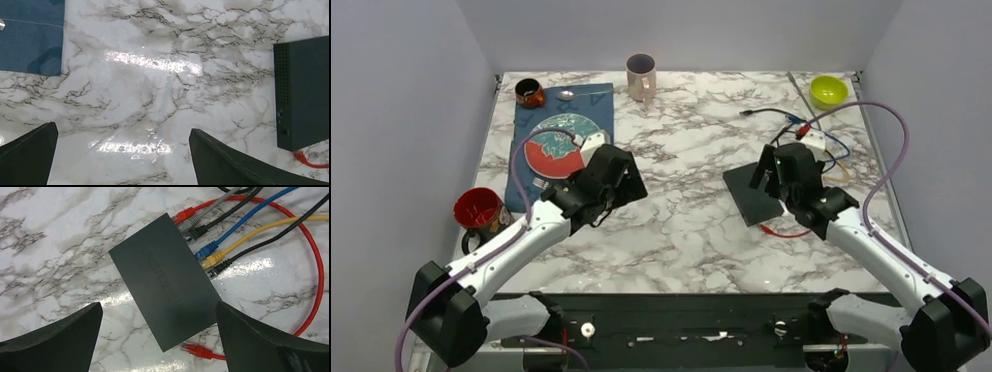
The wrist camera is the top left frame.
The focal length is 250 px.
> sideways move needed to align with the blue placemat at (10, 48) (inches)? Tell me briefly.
Around 4.3 inches to the left.
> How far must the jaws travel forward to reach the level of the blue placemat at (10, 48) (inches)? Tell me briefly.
Still 4.4 inches.
